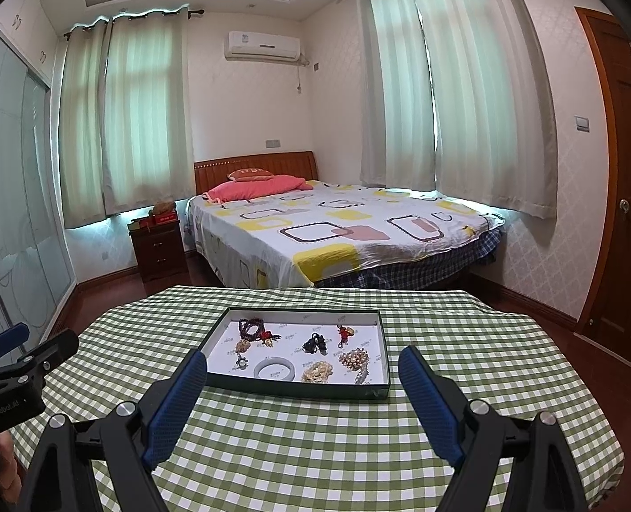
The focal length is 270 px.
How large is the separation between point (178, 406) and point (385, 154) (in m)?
2.33

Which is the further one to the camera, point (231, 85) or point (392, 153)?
point (231, 85)

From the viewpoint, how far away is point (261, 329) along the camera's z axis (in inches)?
21.62

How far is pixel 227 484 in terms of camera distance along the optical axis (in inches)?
9.04

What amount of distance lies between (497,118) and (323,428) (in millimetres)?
1791

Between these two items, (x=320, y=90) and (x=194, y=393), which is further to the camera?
(x=320, y=90)

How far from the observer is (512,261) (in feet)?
4.74

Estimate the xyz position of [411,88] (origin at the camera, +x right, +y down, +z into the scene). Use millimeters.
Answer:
(723, -1266, 1670)

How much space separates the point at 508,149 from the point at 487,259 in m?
0.73

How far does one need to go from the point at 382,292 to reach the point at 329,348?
0.989 ft

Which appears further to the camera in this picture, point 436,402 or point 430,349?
point 430,349

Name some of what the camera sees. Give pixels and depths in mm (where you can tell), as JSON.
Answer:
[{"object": "red charm", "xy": [346, 332], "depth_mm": 523}, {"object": "pale bangle", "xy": [274, 368]}, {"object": "shallow dark-green tray", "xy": [296, 390], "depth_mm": 371}, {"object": "dark bead string", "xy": [250, 327]}, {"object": "green-and-white checked cloth", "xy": [310, 464], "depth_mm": 266}, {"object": "wooden door", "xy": [630, 196]}]

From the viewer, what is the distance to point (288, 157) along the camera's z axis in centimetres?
294.1

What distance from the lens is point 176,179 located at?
2270 mm

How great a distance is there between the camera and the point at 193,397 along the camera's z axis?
0.296 feet

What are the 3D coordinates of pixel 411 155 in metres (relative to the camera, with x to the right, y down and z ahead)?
(0.727, -0.765, 1.878)

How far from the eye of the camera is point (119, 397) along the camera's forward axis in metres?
0.34

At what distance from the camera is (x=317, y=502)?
8.37 inches
